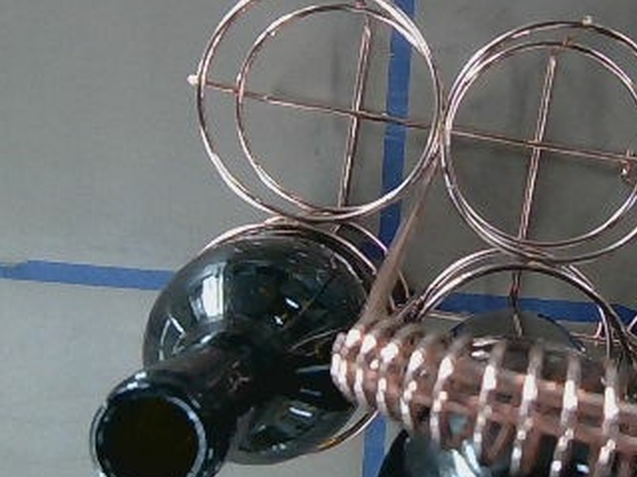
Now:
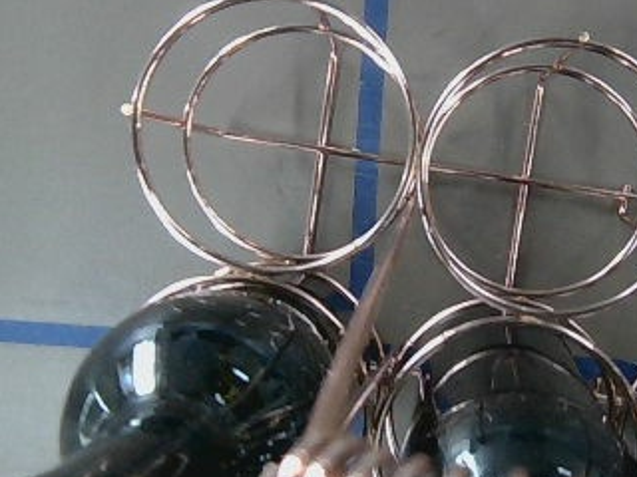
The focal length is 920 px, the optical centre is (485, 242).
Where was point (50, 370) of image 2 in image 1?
[115, 309]
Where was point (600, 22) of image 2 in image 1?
[605, 2]
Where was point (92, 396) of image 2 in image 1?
[169, 321]
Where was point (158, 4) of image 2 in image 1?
out of view
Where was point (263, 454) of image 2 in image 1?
[312, 368]
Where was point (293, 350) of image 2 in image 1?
[335, 285]
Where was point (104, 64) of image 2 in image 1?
[161, 37]
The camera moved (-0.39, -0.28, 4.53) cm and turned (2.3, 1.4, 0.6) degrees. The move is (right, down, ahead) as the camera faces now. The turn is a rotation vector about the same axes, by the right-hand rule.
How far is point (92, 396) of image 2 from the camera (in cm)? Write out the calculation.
Same point in image 1: (169, 321)
Lens distortion: small
Corrected for the turn = (169, 321) rotated by (-2.3, -1.4, -0.6) degrees = (143, 363)
Parallax in x = 143 − 92 = 51 px
Pixels from centre = 143 − 485 = -342 px
Depth = (focal length × move right − pixels from centre × move ahead) ÷ parallax = (920 × (-0.39) − (-342) × 4.53) ÷ 51 = (-358.8 − (-1549.26)) ÷ 51 = 1190.46 ÷ 51 = 23.3 cm
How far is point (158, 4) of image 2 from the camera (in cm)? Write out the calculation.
Same point in image 1: out of view, so can't triangulate
Depth by eye ≈ 38.5 cm
